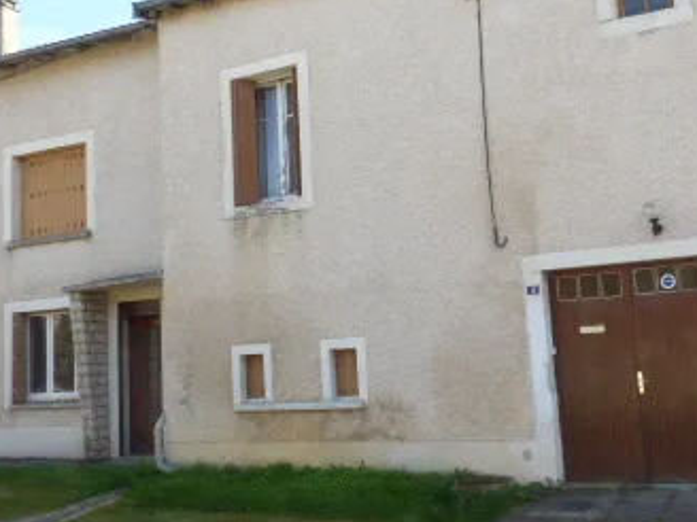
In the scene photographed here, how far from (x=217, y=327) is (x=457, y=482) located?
3.74 m

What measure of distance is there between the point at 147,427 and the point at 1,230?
383 centimetres

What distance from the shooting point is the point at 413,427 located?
32.4 ft

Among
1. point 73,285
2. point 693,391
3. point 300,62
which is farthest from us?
point 73,285

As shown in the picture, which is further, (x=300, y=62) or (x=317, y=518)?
(x=300, y=62)

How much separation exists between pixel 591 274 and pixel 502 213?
3.72ft

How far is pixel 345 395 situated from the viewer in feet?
34.6

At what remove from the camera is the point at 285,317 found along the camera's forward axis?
10.9 meters

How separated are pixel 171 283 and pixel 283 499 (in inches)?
141

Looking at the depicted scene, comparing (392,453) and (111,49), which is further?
(111,49)

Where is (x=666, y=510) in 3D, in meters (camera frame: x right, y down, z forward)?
(2.80, 2.20, 7.85)

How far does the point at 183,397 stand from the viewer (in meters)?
11.5

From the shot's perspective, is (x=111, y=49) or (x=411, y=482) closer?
(x=411, y=482)

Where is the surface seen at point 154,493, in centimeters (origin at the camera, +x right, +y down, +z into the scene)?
(-207, 250, 1014)

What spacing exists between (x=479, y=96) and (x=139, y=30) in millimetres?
5647

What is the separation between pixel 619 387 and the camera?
356 inches

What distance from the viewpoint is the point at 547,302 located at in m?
9.28

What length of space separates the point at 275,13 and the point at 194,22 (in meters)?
1.25

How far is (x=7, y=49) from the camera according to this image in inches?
648

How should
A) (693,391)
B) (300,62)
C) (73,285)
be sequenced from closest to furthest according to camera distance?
1. (693,391)
2. (300,62)
3. (73,285)

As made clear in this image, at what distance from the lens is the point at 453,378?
380 inches

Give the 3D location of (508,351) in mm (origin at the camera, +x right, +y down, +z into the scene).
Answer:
(1672, 937, 9356)

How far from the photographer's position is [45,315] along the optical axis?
14.2m
